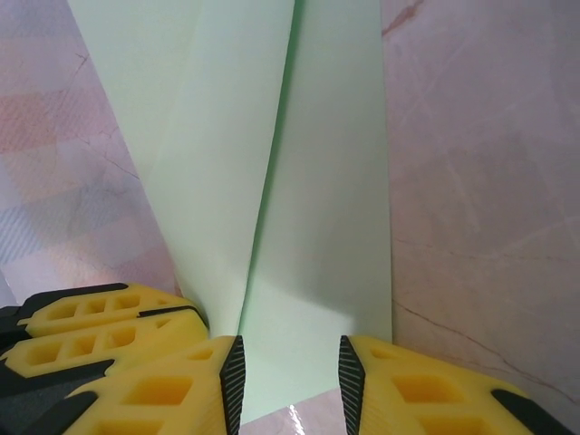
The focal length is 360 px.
Need to know the nearer one: the surface at x=326, y=251 or the surface at x=479, y=29.
Answer:
The surface at x=479, y=29
Give me the range from the camera to the surface at x=483, y=296.
Answer:
6.9 centimeters
Distance from camera: which is greater, the surface at x=34, y=267 or the surface at x=439, y=249?
Answer:
The surface at x=34, y=267
What depth does the camera see the surface at x=328, y=122 at?
Answer:
7.7 centimeters
